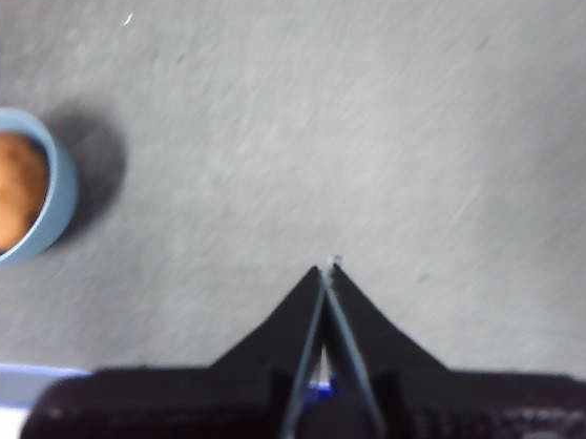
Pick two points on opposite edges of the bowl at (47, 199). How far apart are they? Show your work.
Actual size: about 10.2 cm
Opposite edges: (32, 115), (32, 256)
Size in pixels = 256 - 115 = 141 px
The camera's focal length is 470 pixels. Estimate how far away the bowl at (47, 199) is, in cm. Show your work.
Distance from the camera = focal length * actual size / size in pixels = 470 * 10.2 / 141 = 34.0 cm
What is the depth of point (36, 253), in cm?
34.2
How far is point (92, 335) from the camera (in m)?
0.343
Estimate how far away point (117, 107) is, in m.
0.392
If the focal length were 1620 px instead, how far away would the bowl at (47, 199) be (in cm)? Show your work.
Distance from the camera = focal length * actual size / size in pixels = 1620 * 10.2 / 141 = 117.2 cm
